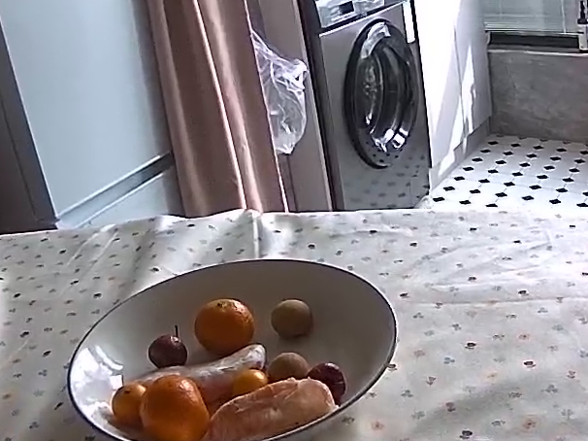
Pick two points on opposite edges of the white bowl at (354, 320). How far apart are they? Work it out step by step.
Physical span ≈ 19.9 cm
Opposite edges: (70, 395), (395, 330)
Span in the image = √((395 − 70)² + (395 − 330)²) = 331 px
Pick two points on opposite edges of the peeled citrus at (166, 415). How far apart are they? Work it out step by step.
Physical span ≈ 3.7 cm
Opposite edges: (142, 426), (203, 399)
Span in the image = √((203 − 142)² + (426 − 399)²) = 67 px
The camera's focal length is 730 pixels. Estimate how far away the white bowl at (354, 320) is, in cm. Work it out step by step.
Depth = focal length × physical span / span in the image = 730 × 19.9 / 331 = 43.9 cm
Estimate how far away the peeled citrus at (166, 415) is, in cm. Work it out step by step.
Depth = focal length × physical span / span in the image = 730 × 3.7 / 67 = 40.3 cm
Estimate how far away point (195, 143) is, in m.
1.44
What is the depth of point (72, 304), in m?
0.61
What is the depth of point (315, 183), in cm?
184.7
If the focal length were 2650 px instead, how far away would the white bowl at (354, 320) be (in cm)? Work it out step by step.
Depth = focal length × physical span / span in the image = 2650 × 19.9 / 331 = 159.3 cm
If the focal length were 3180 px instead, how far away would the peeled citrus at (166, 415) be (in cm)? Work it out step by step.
Depth = focal length × physical span / span in the image = 3180 × 3.7 / 67 = 175.6 cm
